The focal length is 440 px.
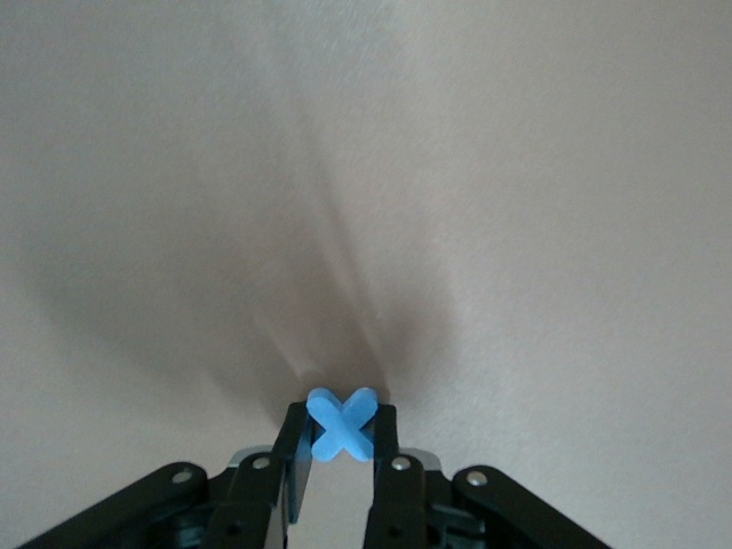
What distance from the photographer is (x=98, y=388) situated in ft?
0.49

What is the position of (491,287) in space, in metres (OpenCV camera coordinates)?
(0.042, 0.003, 0.153)

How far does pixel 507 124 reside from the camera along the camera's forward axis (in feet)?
0.47

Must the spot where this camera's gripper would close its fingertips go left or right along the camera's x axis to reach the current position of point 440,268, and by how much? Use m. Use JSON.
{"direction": "right", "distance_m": 0.034}

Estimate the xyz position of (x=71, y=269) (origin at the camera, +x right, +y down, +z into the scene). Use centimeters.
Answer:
(-9.7, -0.3, 14.3)

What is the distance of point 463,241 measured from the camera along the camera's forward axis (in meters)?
0.15

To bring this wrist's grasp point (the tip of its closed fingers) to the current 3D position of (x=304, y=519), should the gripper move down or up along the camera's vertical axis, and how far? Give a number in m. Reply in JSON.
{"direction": "down", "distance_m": 0.027}

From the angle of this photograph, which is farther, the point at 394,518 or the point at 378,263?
the point at 378,263

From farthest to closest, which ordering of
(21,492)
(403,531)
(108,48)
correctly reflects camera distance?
(21,492), (108,48), (403,531)

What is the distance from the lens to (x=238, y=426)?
15.6 cm

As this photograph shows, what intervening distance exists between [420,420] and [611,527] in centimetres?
9.0

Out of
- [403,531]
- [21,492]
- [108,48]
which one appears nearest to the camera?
[403,531]

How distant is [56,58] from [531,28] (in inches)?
5.74

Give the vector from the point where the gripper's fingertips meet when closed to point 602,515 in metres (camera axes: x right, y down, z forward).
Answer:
(0.101, 0.029, 0.007)

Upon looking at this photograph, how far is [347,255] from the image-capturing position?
5.83 inches

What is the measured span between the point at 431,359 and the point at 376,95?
0.295 ft

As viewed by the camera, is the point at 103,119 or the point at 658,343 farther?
the point at 658,343

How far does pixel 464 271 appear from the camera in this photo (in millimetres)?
151

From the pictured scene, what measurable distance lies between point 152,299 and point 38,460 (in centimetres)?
7.2

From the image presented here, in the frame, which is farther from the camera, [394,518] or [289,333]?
[289,333]

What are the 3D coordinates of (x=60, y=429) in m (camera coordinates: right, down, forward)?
(-0.108, 0.052, 0.153)

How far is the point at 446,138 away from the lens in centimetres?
14.3

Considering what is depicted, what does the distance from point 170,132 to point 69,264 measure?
5.5 centimetres

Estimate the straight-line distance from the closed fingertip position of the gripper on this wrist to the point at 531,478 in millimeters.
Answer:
73

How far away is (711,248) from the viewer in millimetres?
154

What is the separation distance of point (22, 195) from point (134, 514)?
106mm

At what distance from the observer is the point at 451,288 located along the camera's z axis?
0.498 ft
